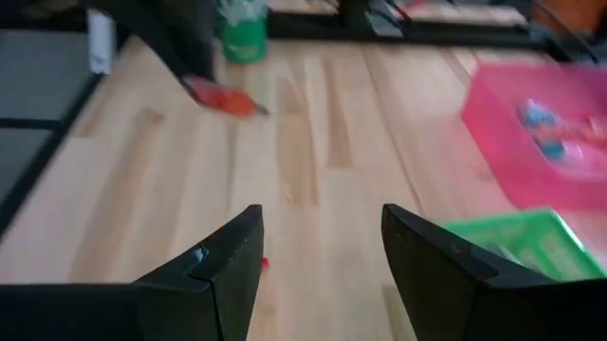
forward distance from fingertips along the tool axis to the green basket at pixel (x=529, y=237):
12.6cm
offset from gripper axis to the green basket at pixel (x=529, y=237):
18.2cm to the right, then 8.9cm down
